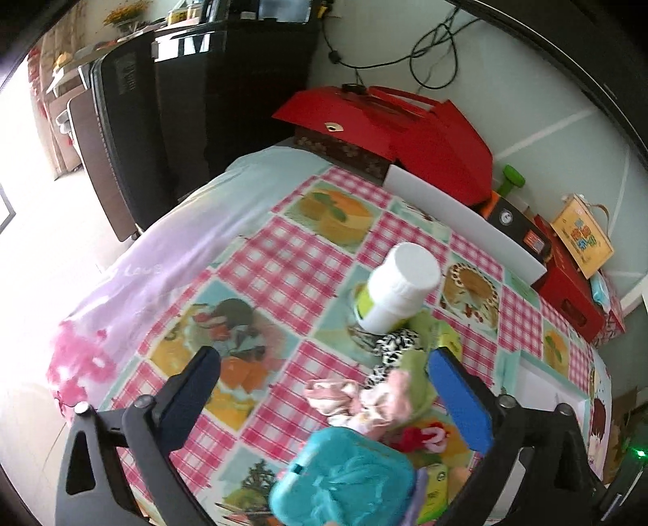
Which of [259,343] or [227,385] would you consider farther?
[259,343]

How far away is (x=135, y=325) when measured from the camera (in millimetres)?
208

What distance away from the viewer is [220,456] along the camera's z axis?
16.8cm

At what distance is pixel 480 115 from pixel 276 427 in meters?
0.795

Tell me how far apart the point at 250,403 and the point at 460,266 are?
34.8 cm

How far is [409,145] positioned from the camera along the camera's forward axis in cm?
40.0

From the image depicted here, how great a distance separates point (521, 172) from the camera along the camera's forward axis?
1.630 feet

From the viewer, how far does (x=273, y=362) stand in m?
0.230

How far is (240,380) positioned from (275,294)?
10.0 cm

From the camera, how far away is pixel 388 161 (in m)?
0.450

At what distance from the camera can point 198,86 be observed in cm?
40.4

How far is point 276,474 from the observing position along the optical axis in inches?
6.73

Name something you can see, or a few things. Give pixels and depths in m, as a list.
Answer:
- green cloth (417,364): 0.218 m
- zebra-print cloth (391,344): 0.229 m
- pink cloth (357,398): 0.197 m
- green label (365,303): 0.242 m
- teal container (344,481): 0.112 m

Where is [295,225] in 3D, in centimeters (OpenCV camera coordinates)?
(-3.7, -7.1, 32.8)

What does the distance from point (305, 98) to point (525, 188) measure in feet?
2.168

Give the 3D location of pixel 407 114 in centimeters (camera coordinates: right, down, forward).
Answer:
(20.5, -40.0, 48.5)

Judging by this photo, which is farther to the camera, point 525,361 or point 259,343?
point 525,361

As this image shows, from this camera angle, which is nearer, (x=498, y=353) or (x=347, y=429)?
(x=347, y=429)
